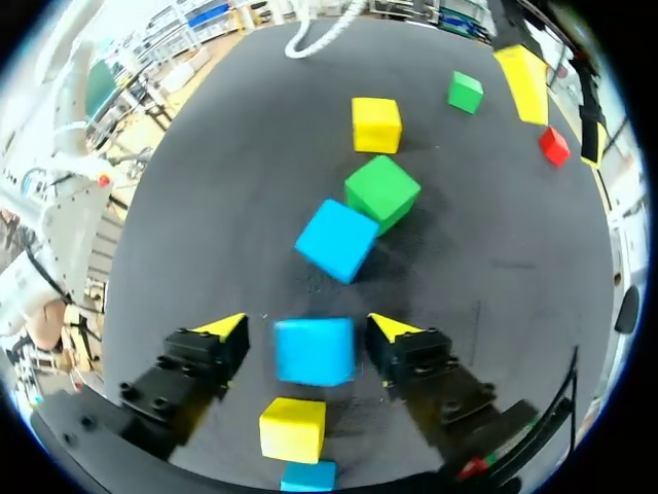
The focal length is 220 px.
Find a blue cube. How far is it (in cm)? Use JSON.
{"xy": [336, 241], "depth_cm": 10.1}
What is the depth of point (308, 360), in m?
0.087
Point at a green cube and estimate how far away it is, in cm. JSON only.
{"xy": [380, 190], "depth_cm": 10.6}
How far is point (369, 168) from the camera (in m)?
0.111
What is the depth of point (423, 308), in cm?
11.2
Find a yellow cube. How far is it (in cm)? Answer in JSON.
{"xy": [375, 115], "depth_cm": 12.2}
